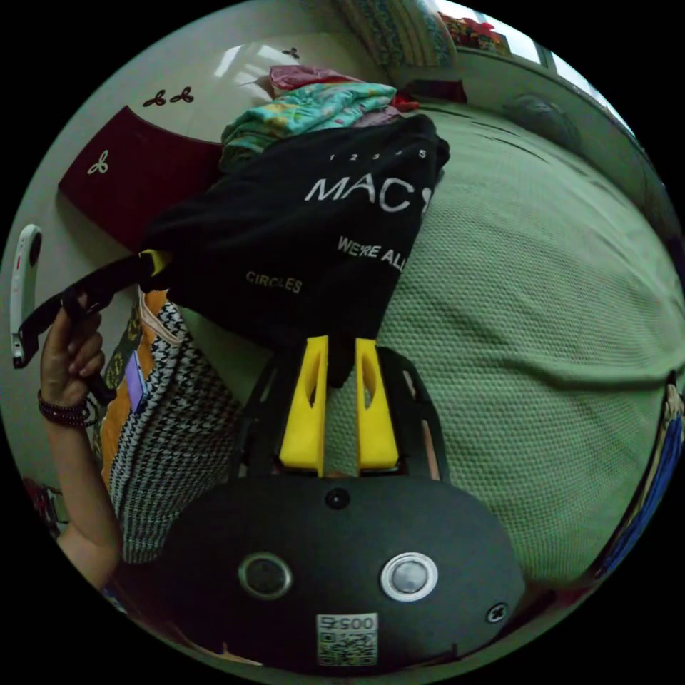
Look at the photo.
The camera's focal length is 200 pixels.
Between the point at (416, 357) and the point at (188, 431), the one closer to the camera is the point at (416, 357).
The point at (314, 327) has a depth from the camera of 23.0 cm.
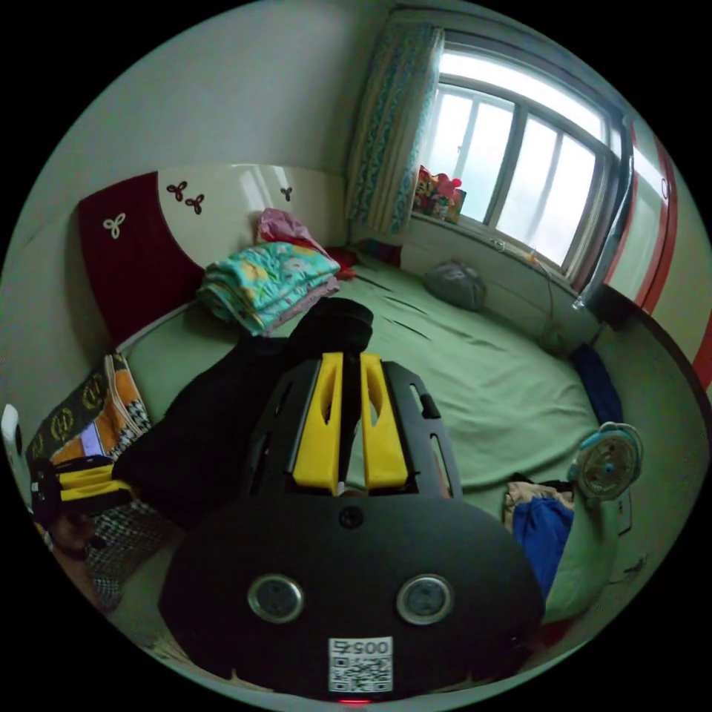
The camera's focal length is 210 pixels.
Between the point at (364, 244) and the point at (501, 515), the one closer to the camera is the point at (501, 515).
The point at (532, 285) has a depth from the camera of 123.3 cm.
